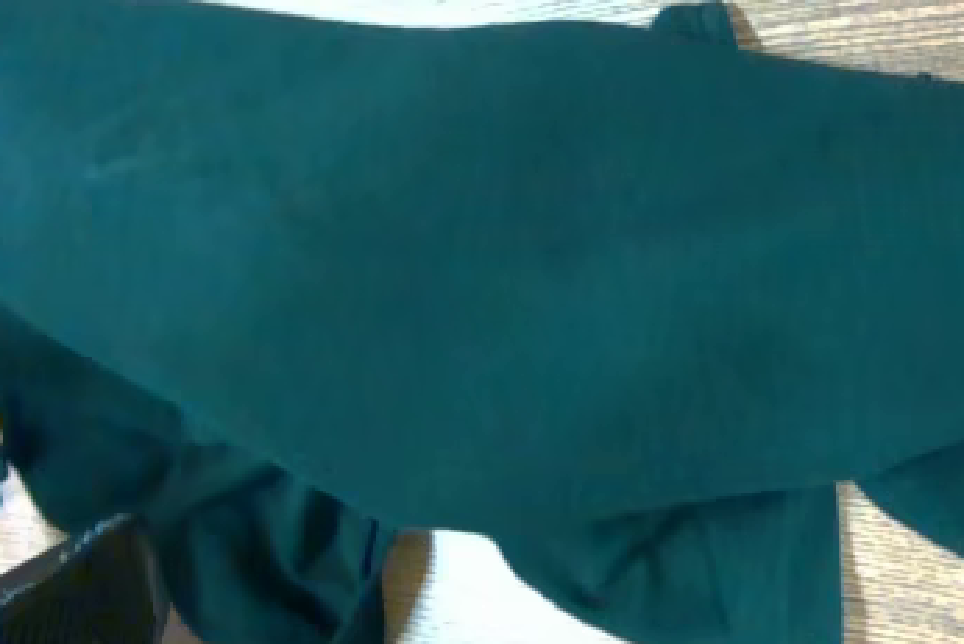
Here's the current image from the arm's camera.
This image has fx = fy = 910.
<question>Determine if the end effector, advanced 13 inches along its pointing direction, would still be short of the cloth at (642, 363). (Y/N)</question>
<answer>N.</answer>
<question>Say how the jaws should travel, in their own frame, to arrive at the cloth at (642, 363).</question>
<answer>0.2 inches right, 2.7 inches down and 5.7 inches forward.</answer>
